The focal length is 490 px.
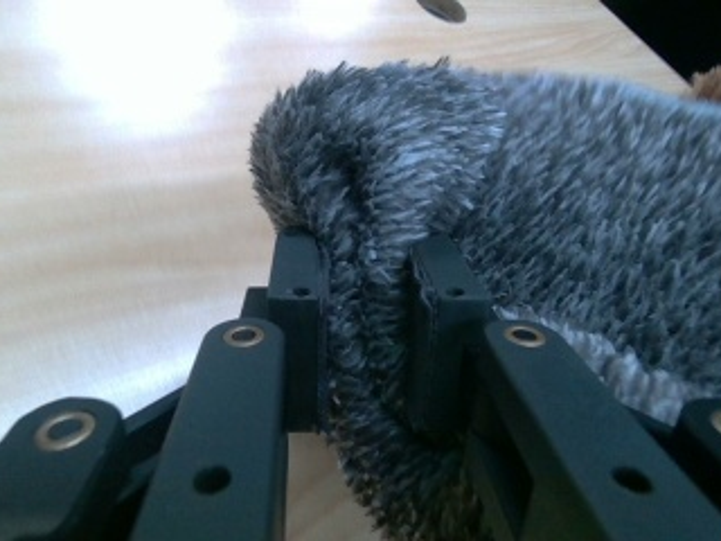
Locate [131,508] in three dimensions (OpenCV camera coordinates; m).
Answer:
(-0.029, 0.030, 0.059)

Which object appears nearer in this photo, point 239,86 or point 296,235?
point 296,235

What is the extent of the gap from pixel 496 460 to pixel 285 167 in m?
0.077

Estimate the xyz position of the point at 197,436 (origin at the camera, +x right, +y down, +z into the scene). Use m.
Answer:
(-0.019, 0.019, 0.055)

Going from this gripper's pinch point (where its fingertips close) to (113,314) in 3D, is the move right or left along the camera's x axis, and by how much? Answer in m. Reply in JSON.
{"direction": "left", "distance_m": 0.093}

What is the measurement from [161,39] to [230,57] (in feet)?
0.133

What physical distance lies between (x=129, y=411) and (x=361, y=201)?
0.121 m

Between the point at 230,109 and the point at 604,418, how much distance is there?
25.3 centimetres

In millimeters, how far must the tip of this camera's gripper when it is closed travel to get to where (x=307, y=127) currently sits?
30

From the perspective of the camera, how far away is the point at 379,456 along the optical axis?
9.6 centimetres

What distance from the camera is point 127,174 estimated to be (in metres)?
0.220

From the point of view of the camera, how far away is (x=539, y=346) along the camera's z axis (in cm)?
7.5

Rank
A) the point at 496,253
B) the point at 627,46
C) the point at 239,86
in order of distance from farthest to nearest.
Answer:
the point at 627,46
the point at 239,86
the point at 496,253

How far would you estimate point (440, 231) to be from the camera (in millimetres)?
111

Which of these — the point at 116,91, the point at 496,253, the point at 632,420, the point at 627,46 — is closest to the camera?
the point at 632,420

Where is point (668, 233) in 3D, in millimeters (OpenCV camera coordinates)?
(73, -9, 122)

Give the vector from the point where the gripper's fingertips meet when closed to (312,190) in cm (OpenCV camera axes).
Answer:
(-0.8, -1.3, 0.0)

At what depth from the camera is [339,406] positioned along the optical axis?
98 mm

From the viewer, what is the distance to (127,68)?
25.5 cm

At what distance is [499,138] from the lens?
0.121m

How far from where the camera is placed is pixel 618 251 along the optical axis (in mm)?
121

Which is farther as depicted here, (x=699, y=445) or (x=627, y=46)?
(x=627, y=46)

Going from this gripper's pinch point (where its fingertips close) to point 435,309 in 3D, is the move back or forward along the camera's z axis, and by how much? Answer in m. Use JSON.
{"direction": "back", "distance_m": 0.024}

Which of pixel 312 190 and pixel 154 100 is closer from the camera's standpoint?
pixel 312 190

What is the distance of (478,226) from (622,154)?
42 mm

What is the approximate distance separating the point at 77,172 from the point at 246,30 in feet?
0.519

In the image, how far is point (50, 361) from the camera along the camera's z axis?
166mm
